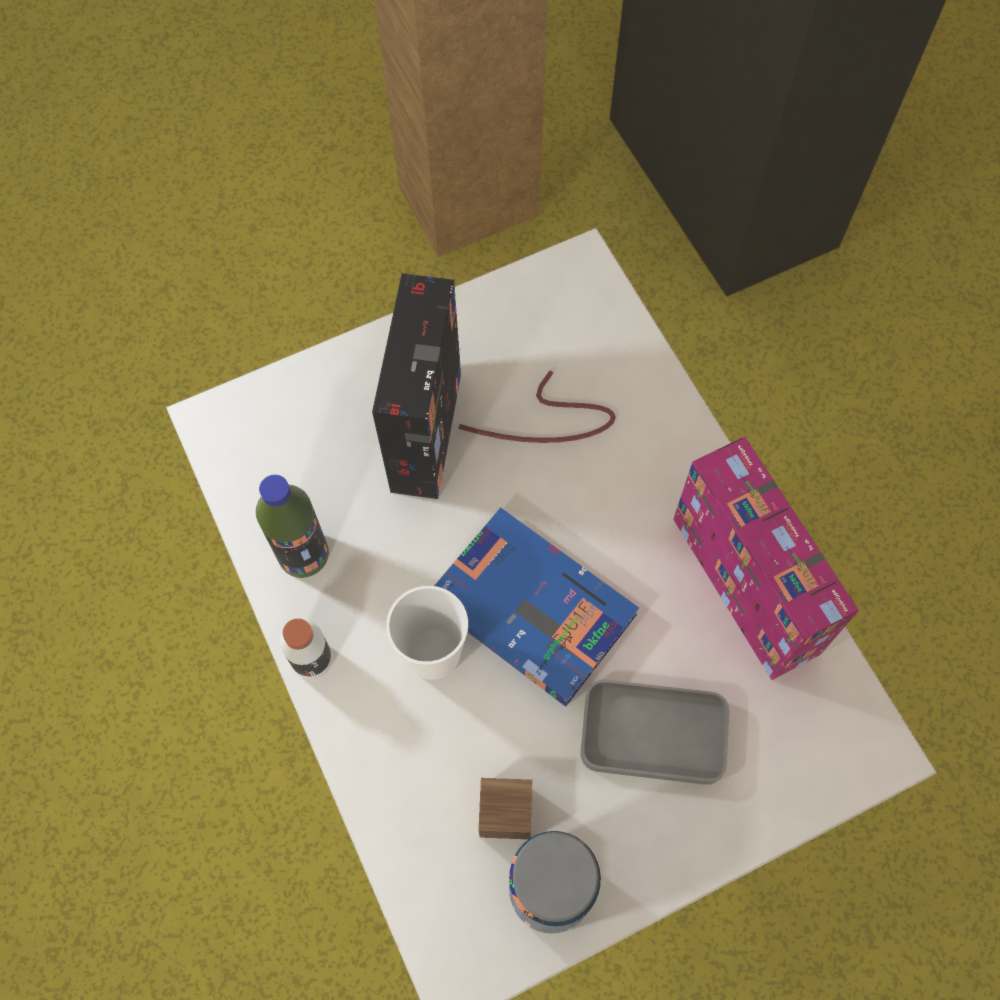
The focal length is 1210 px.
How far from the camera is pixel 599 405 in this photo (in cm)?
146.5

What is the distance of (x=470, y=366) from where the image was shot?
4.899 ft

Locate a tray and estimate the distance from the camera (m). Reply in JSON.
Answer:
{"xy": [655, 732], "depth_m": 1.313}

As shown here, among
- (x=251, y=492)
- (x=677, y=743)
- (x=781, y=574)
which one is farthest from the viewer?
(x=251, y=492)

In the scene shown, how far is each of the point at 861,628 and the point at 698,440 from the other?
3.359 feet

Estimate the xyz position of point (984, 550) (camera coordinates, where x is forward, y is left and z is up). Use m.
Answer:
(2.375, -0.947, -0.099)

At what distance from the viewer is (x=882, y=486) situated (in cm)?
242.9

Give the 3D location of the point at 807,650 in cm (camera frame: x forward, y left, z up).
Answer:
(126.8, -32.1, -15.7)

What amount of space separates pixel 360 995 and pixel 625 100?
1.886 m

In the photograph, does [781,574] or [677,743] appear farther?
[677,743]

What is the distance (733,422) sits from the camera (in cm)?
248.7

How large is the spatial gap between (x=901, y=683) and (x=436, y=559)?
123.5 centimetres

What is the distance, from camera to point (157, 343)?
8.423ft

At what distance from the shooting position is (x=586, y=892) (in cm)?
112.2

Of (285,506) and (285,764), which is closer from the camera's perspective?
(285,506)

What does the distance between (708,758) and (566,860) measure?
241mm

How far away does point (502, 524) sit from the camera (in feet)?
4.546

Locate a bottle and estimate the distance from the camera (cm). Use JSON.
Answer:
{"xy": [291, 527], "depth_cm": 126.0}

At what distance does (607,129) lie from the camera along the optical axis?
2.779 meters
